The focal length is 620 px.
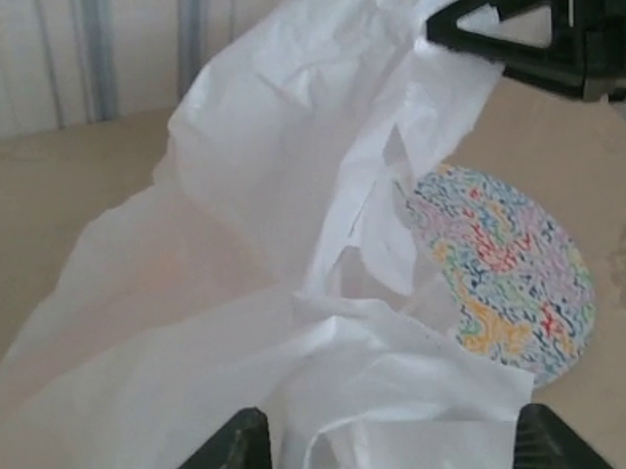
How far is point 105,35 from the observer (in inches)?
21.52

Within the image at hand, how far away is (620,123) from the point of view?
0.75 meters

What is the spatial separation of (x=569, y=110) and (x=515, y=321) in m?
0.35

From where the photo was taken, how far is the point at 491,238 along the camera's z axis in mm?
578

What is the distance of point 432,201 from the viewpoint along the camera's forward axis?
598 mm

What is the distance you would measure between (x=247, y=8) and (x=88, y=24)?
142 mm

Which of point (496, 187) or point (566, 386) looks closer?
point (566, 386)

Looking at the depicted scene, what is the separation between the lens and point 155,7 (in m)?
0.55

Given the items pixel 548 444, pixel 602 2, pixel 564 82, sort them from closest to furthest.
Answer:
pixel 548 444 → pixel 602 2 → pixel 564 82

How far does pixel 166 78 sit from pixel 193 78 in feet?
0.09

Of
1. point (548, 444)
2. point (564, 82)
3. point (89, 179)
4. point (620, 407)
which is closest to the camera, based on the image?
point (548, 444)

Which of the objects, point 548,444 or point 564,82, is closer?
point 548,444

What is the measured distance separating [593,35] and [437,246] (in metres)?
0.33

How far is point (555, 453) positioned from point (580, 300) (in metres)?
0.51

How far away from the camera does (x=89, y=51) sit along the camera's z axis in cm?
55.1

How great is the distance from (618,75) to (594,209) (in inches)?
16.56

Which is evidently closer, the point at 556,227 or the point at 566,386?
the point at 566,386

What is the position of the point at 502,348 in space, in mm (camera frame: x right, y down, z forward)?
(157, 94, 500)

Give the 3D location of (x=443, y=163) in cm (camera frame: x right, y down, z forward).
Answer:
(13.8, -7.5, 64.3)

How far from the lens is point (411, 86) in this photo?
292 mm

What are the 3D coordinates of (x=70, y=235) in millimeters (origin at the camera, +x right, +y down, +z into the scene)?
(-191, 0, 519)

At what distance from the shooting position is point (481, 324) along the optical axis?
0.51 metres

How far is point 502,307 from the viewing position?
0.53 meters
